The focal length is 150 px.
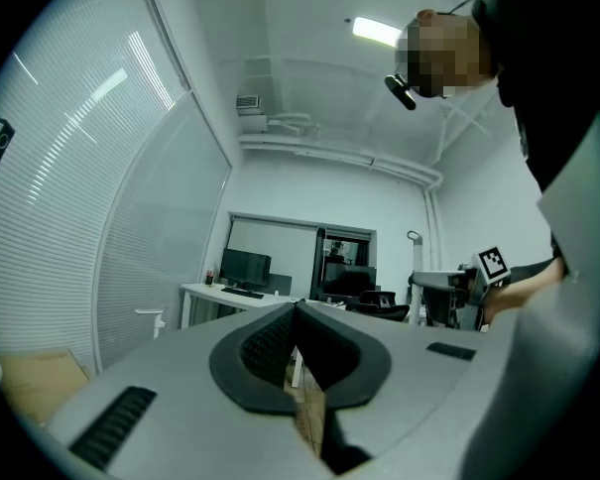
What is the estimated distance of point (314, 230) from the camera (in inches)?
84.30

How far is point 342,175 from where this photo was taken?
2.233 m

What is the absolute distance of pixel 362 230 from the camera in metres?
2.121

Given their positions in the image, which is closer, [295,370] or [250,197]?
[295,370]

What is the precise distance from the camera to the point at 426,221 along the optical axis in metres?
2.142

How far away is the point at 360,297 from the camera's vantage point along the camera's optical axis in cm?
111.3

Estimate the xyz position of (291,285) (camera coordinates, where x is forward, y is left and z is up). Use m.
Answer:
(1.754, 0.106, -0.545)

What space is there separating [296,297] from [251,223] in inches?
47.98

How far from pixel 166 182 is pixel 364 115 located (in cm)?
276.8

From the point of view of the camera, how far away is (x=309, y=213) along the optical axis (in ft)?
6.714

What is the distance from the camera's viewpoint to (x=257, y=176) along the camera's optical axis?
2.153 meters

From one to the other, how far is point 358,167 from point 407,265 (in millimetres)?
1757

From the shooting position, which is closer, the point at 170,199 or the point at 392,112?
the point at 170,199

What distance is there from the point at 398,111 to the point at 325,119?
118.2 cm

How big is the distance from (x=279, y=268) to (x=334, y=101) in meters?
2.643

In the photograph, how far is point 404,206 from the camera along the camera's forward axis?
7.124ft

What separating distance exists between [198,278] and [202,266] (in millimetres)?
148

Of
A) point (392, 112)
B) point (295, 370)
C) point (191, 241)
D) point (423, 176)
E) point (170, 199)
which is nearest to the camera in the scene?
point (170, 199)

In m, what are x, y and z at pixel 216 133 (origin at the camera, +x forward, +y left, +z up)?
(1.306, 0.930, 1.195)

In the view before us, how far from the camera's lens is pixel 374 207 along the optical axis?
2.130m

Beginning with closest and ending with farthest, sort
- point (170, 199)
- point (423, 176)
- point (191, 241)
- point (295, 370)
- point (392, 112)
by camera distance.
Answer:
point (170, 199), point (295, 370), point (191, 241), point (392, 112), point (423, 176)

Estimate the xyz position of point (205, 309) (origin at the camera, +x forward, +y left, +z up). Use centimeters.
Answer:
(162.6, 119.8, -91.3)

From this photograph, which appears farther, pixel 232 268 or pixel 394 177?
pixel 394 177
